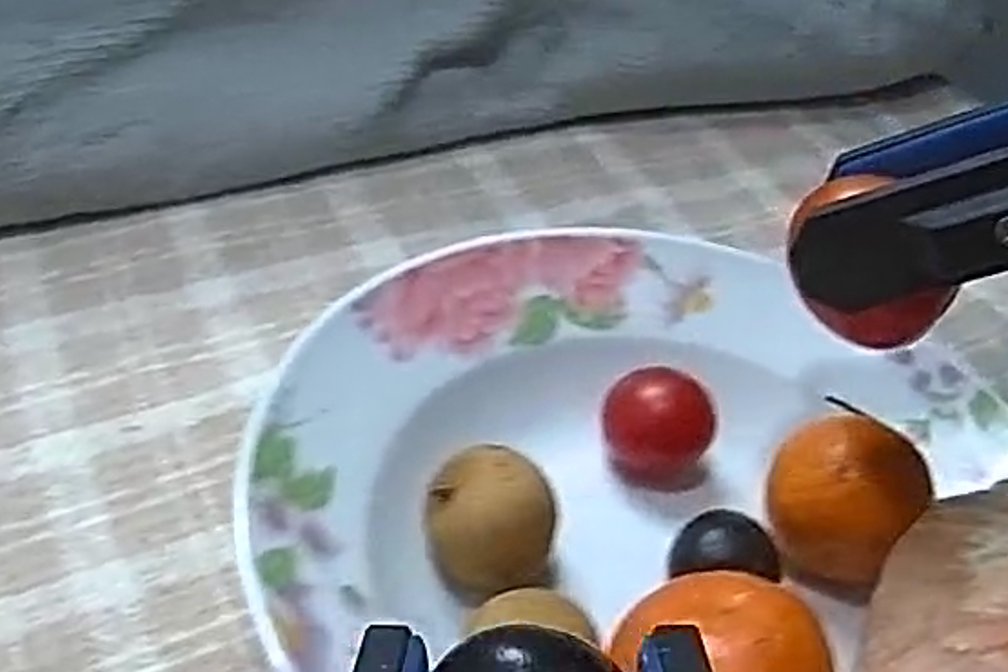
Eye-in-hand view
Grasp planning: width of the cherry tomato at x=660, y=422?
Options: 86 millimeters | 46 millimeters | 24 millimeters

24 millimeters

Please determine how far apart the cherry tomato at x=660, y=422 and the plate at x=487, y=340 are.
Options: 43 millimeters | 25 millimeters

43 millimeters

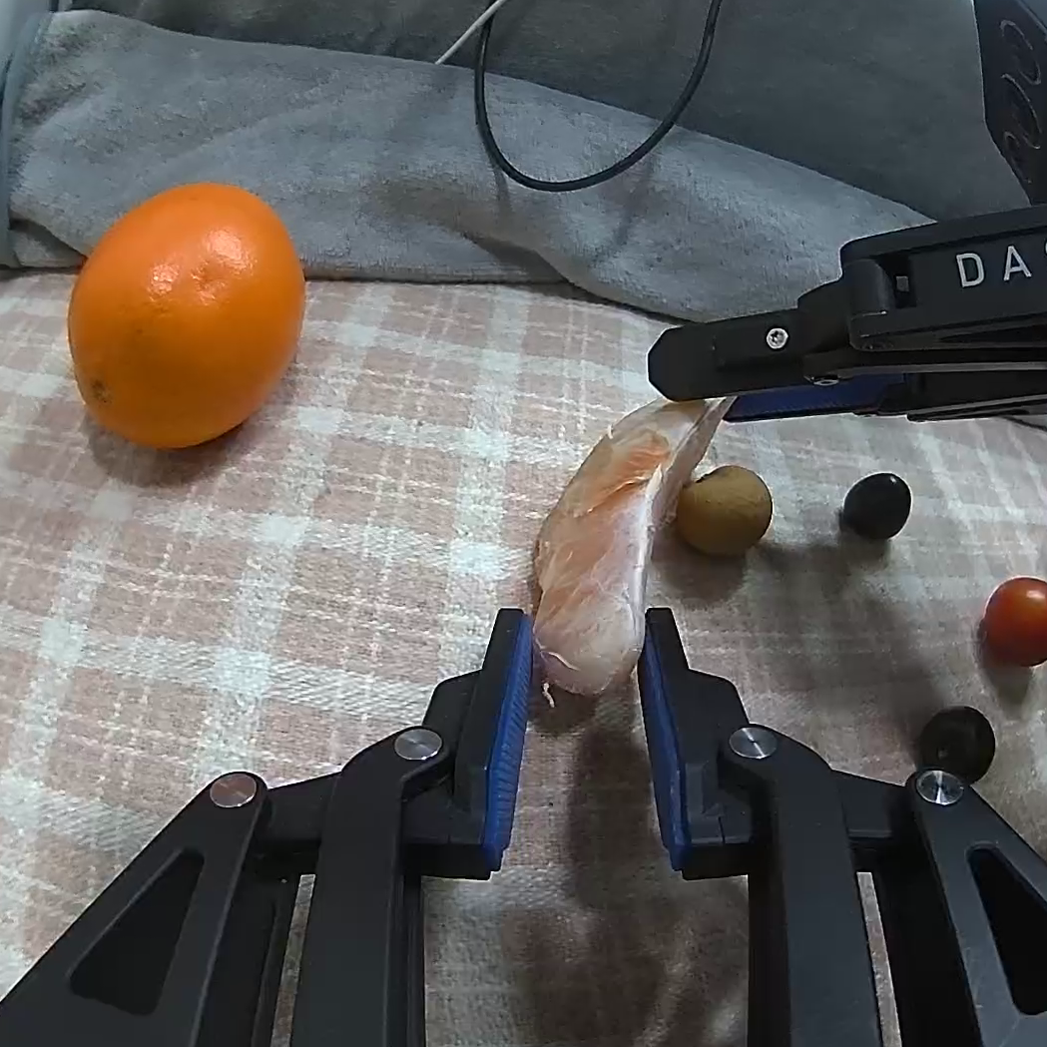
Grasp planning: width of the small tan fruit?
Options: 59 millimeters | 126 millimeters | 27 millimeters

27 millimeters

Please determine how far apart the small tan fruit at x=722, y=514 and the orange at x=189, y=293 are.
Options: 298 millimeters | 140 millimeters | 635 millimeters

140 millimeters

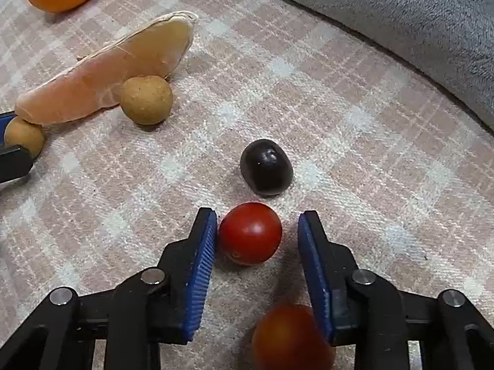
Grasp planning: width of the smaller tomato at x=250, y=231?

24 millimeters.

